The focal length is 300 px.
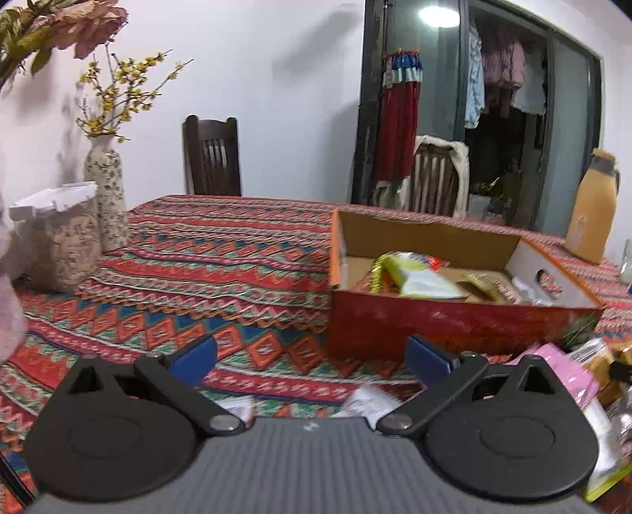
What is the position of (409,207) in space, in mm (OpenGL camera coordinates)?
(573, 333, -1670)

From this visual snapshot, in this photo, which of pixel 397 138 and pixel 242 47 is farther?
pixel 397 138

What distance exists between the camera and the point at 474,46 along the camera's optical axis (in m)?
1.84

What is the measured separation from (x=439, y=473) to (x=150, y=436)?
0.06 metres

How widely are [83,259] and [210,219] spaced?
11.58 inches

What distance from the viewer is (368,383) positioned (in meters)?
0.23

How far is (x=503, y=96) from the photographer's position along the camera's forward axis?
240.4 cm

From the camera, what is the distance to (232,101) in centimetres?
111.8

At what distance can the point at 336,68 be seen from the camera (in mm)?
1643

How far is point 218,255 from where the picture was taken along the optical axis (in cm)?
42.1

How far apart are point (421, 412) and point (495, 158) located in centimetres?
416.3

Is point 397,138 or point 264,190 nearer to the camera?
point 397,138

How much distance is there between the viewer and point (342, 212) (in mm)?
425

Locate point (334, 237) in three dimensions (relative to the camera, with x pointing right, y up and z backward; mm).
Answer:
(24, 29, -320)

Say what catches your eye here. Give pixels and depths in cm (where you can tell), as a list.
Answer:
- flowered vase (106, 202): 37.8 cm
- clear jar (63, 237)

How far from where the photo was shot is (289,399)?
0.21 metres

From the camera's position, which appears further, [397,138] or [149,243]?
[397,138]

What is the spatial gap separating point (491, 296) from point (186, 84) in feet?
3.11
